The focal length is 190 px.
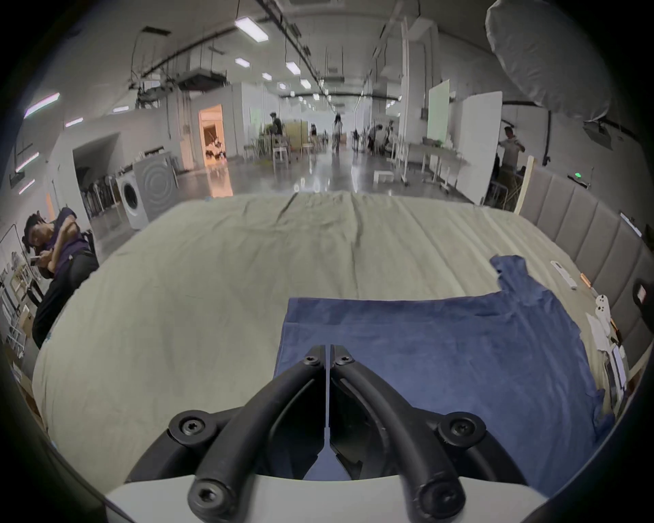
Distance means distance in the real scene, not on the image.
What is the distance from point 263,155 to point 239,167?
1.029m

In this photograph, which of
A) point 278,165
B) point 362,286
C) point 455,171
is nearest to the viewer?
point 362,286

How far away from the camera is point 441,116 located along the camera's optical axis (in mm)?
2600

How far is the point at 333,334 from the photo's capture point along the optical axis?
256 millimetres

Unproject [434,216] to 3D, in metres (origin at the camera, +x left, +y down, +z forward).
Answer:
(-0.379, -0.164, 0.611)

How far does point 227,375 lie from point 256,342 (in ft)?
0.207

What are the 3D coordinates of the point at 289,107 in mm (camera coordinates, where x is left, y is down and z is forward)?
(1353, -5506, 5350)

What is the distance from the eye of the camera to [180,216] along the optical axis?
659 mm

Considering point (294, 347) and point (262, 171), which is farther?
point (262, 171)

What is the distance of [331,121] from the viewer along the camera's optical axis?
5476 millimetres

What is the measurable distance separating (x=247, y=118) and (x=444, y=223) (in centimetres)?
720.2

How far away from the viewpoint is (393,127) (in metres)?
5.376

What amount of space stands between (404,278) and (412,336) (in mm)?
134

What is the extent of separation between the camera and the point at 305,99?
5177 mm

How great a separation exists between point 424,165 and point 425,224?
447.2cm

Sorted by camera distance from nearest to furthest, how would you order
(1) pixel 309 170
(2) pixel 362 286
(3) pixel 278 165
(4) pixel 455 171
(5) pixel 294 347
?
(5) pixel 294 347 → (2) pixel 362 286 → (4) pixel 455 171 → (1) pixel 309 170 → (3) pixel 278 165

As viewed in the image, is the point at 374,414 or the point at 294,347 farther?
the point at 294,347

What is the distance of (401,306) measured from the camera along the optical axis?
29.4cm

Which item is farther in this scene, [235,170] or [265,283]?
[235,170]

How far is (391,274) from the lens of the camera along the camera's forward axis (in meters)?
0.362

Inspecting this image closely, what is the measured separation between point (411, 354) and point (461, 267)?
27.8 cm

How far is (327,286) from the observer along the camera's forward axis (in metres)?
0.336

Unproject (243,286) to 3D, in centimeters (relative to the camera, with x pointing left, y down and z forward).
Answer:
(15.5, 4.4, 33.4)
